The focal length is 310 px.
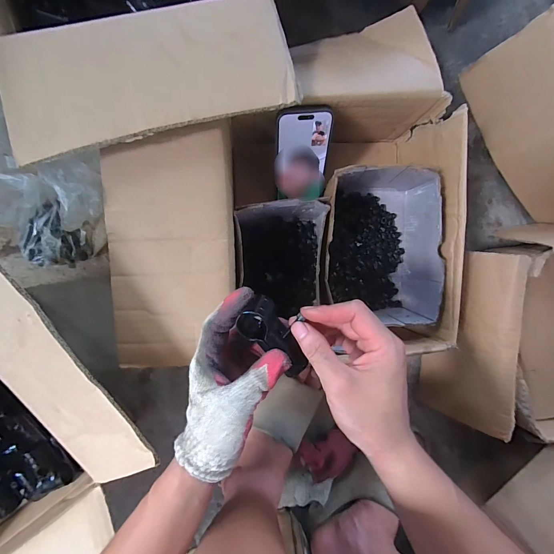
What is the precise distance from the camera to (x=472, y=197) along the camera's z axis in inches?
21.08

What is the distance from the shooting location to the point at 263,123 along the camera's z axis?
441 millimetres

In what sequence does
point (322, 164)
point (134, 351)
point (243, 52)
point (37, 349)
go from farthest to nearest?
point (322, 164)
point (134, 351)
point (243, 52)
point (37, 349)

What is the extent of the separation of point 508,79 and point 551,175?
16.3 cm

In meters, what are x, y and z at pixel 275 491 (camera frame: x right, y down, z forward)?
(-0.001, 0.279, 0.401)

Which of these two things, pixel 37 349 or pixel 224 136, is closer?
pixel 37 349

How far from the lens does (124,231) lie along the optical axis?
13.55 inches

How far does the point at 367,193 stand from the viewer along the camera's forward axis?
1.611ft

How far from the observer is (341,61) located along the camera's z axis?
0.383 m

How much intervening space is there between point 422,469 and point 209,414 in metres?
0.177

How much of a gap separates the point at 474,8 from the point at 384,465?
0.687 metres

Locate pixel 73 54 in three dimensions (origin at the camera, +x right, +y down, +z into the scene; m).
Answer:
(-0.205, -0.224, 0.310)

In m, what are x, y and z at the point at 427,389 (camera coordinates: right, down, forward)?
(0.250, 0.187, 0.512)

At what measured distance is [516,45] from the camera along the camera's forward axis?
42.8 cm

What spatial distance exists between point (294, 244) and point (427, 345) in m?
0.233

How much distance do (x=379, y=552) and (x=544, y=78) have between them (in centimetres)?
69.6

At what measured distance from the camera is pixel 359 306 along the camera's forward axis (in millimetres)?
256

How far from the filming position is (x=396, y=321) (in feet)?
1.413

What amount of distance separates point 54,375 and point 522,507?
24.78 inches

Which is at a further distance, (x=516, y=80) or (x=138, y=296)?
(x=516, y=80)

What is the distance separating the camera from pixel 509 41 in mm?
432

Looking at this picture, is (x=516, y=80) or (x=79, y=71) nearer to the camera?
(x=79, y=71)

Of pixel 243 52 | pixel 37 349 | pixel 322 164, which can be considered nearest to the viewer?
pixel 37 349
